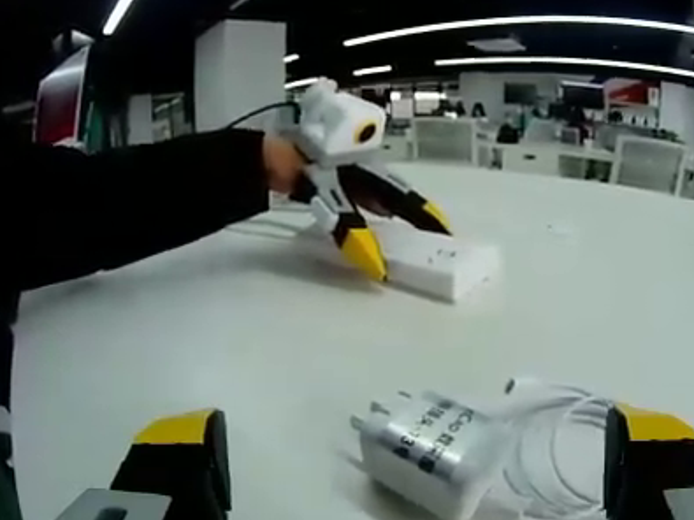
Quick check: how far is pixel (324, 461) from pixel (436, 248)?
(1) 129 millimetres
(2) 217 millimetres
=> 2
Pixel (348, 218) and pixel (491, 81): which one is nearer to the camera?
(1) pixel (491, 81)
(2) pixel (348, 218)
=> 2
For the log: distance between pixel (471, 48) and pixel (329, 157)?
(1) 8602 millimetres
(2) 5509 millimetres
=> 2
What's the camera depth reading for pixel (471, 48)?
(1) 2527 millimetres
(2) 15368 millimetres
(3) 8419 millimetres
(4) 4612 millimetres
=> 4
